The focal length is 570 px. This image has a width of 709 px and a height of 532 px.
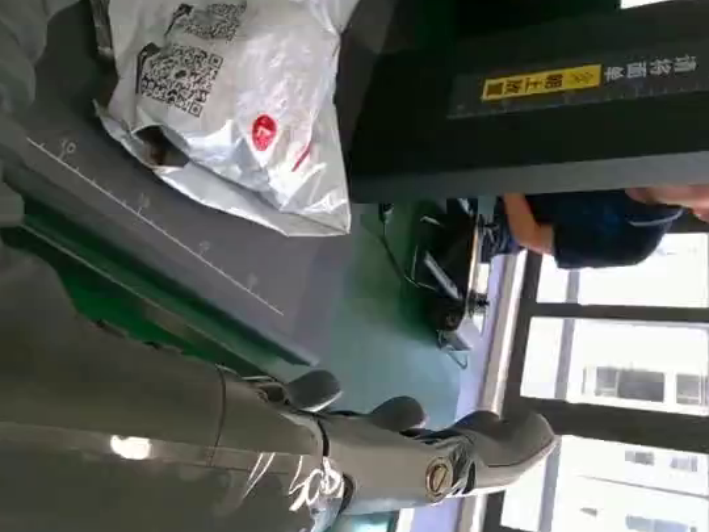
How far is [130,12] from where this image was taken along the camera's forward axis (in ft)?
0.933

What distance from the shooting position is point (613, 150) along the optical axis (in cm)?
34.8

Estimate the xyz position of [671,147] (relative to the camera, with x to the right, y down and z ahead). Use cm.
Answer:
(19.3, -7.2, 32.8)

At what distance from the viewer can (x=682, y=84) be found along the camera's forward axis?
0.342 meters

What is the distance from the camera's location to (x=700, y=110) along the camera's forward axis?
328mm

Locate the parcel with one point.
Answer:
(230, 59)

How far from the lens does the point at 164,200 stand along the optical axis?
12.86 inches

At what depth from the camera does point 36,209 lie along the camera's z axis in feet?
0.903

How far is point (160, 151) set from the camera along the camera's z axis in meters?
0.306

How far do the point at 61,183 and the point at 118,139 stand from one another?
0.115ft

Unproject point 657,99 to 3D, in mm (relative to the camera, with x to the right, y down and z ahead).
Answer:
(194, -107, 346)

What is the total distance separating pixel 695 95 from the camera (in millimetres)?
334
